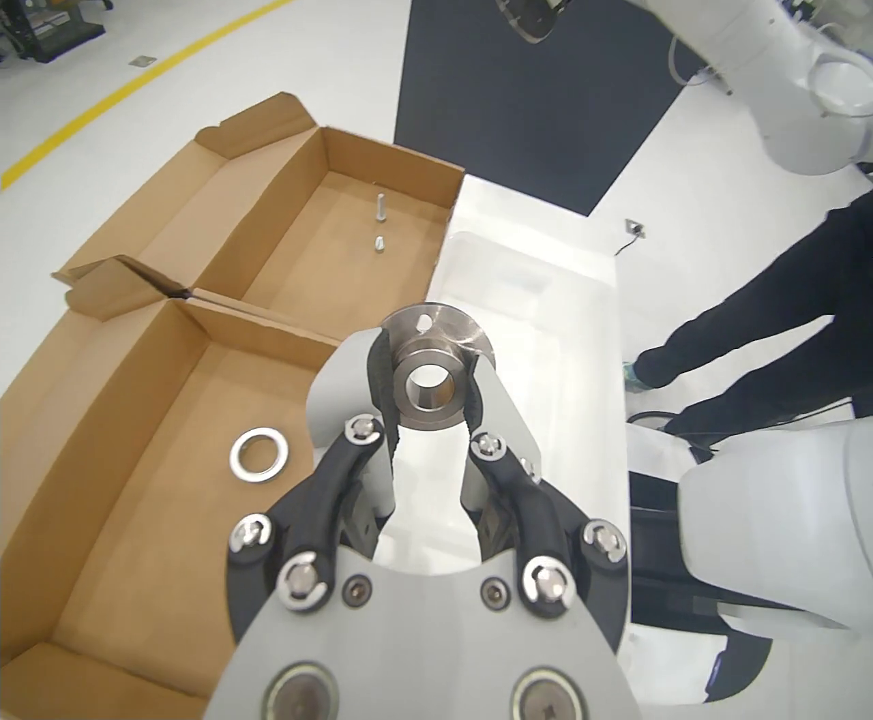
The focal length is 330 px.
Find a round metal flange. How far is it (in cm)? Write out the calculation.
Location: (438, 341)
Edges: (431, 303), (452, 426)
Size in the image = √((452 - 431)² + (426 - 303)²) = 125 px
Physical size ≈ 5.4 cm
Depth = focal length · physical size / size in the image = 330 · 5.4 / 125 = 14.3 cm
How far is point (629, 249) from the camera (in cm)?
173.3
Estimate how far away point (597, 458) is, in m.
0.38
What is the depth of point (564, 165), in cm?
102.7
